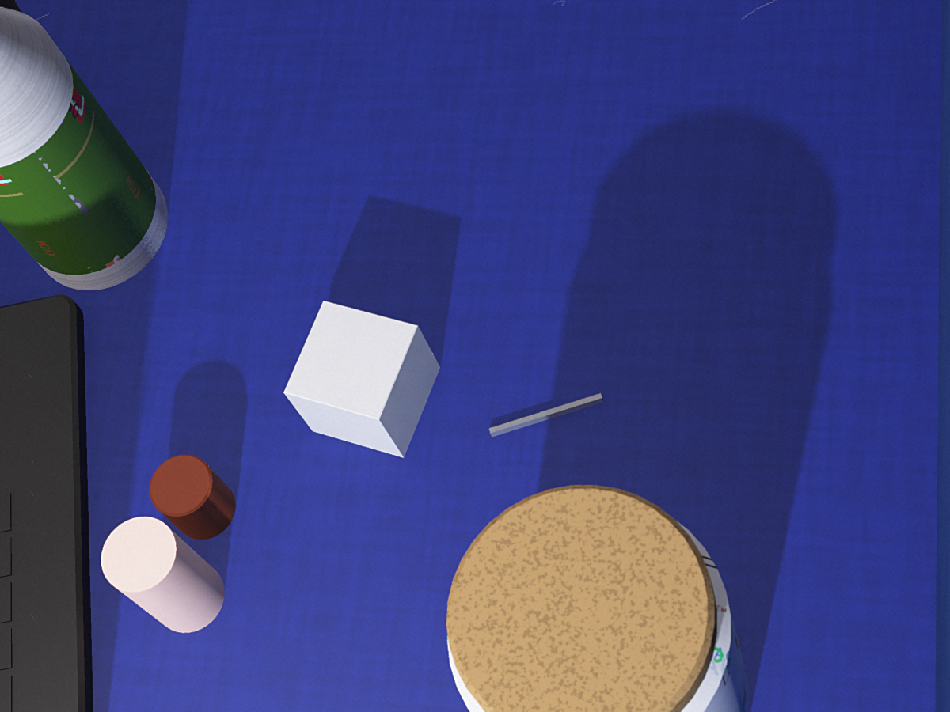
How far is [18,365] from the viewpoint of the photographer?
2.430 feet

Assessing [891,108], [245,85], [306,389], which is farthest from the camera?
[245,85]

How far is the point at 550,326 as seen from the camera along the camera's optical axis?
2.337ft

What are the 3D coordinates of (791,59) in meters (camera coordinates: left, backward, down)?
(-0.133, -0.741, -0.124)

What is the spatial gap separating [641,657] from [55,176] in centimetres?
31.0

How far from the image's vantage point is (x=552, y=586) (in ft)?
1.779

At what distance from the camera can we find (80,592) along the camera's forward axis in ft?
2.274

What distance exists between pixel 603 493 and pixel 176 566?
17.9 cm

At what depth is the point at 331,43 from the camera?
2.598 ft

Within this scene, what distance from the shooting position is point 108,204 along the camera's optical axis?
720 millimetres

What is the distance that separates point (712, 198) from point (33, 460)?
297mm

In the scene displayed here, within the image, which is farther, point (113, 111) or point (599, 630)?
point (113, 111)

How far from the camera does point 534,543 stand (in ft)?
1.802

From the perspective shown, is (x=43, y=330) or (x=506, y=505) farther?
(x=43, y=330)

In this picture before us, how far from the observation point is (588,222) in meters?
0.728

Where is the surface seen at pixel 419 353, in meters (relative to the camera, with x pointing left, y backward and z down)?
(0.022, -0.687, -0.001)

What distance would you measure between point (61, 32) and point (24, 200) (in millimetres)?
162
